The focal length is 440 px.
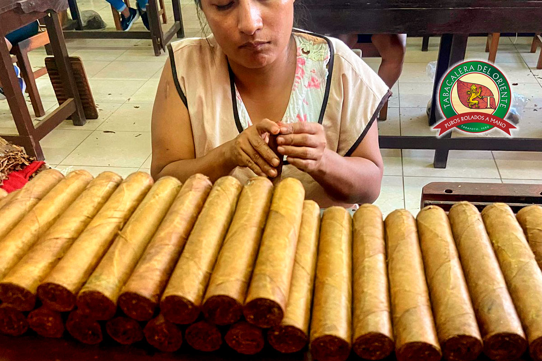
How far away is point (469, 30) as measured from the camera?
7.56 ft

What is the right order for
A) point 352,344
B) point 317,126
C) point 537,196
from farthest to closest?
point 537,196
point 317,126
point 352,344

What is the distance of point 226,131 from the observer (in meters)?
1.36

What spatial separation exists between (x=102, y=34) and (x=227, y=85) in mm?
4453

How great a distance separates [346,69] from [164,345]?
94 cm

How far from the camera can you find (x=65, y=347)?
0.84m

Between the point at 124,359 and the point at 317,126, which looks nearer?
the point at 124,359

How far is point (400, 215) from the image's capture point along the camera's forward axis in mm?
970

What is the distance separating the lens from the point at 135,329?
80 cm

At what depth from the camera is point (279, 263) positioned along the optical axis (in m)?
0.77

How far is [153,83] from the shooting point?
4.30 meters

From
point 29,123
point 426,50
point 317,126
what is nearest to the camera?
point 317,126

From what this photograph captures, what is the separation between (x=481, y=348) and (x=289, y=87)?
0.91 metres

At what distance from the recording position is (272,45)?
44.1 inches

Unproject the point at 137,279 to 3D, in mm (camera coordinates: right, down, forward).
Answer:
(-233, 173, 764)

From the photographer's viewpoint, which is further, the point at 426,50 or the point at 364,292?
the point at 426,50

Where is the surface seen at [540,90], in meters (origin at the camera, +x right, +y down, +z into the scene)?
(2.30, -0.77, 3.75)

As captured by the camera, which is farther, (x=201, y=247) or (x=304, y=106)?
(x=304, y=106)

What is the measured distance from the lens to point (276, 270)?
0.75 m

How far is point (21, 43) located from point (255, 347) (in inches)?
132

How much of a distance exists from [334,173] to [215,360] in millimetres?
571

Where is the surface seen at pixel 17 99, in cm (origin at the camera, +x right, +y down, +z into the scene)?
(-163, -52, 282)

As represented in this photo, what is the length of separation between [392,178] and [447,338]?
2158mm
